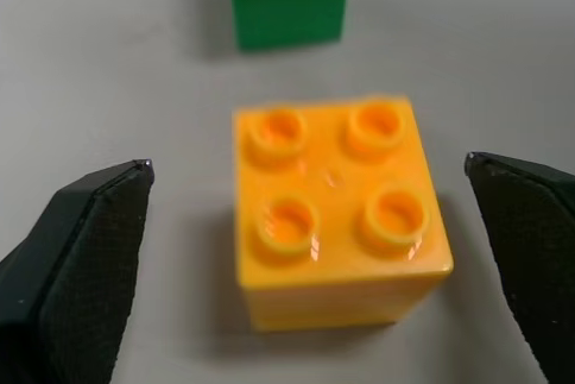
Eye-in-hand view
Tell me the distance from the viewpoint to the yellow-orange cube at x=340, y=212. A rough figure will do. 8 cm
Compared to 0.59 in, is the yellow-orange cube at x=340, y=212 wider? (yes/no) Yes
